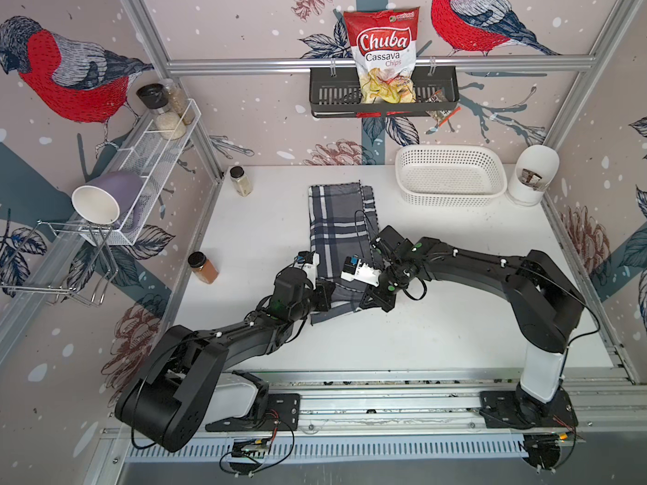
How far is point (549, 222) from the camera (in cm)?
110.0
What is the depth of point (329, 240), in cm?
102.9
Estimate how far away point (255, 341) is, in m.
0.591
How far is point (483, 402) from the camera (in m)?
0.754
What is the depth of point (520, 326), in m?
0.515
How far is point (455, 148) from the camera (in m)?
1.196
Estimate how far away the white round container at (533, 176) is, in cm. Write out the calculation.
Physical size ≈ 20.4 cm
Endpoints: (525, 207), (541, 146)
Size in the image = sqrt((541 - 525)^2 + (207 - 146)^2) = 63 px
Focal length ≈ 340 px
Depth = focal length * physical size / size in the image = 340 * 20.4 / 63 = 110.1 cm
